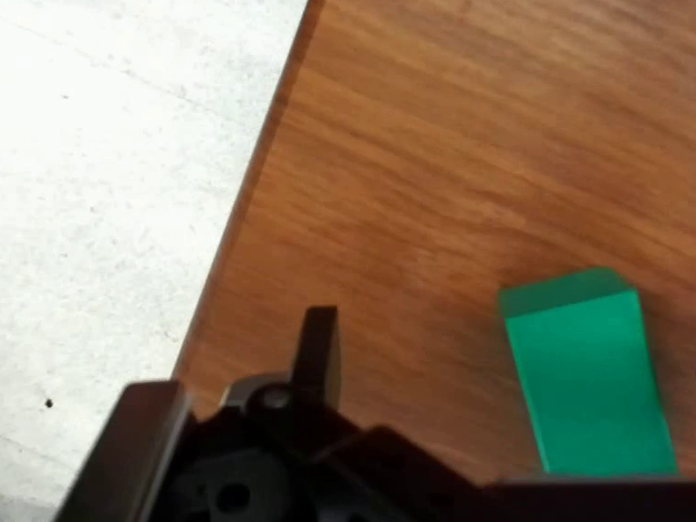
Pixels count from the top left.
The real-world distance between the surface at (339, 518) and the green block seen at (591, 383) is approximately 7.8 centimeters.
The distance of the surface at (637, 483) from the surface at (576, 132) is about 9.7 centimeters.
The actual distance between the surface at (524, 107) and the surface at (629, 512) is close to 10.7 centimeters.
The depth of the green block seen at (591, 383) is 14.8 centimeters.
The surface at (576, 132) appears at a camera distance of 16.4 centimeters.
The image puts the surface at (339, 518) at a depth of 9.5 centimeters.
